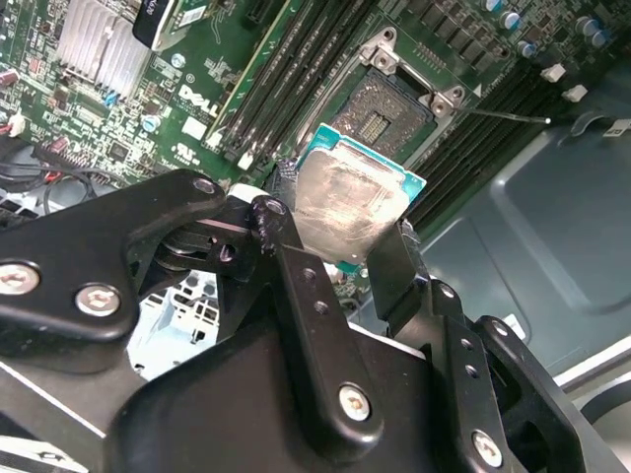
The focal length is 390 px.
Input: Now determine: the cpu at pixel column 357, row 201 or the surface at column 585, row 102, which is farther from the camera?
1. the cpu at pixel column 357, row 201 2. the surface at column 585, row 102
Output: 2. the surface at column 585, row 102
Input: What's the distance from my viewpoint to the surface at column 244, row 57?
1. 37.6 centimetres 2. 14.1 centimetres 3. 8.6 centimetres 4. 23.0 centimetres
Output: 4. 23.0 centimetres
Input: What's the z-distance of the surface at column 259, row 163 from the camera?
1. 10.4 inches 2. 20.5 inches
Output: 1. 10.4 inches
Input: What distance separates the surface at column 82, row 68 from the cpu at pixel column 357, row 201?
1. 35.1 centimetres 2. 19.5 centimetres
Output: 2. 19.5 centimetres
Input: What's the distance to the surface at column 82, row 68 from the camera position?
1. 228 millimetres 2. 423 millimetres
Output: 1. 228 millimetres
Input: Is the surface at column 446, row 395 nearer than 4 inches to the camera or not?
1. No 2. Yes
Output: 2. Yes
